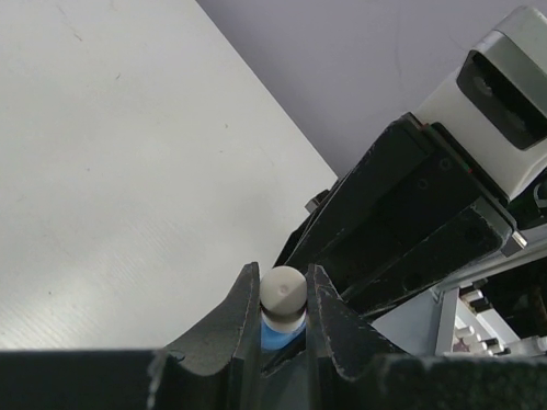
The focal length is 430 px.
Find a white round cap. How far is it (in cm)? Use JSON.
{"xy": [282, 287], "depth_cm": 12.8}
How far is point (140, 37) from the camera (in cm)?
63.4
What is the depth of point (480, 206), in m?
0.181
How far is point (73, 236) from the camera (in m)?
0.447
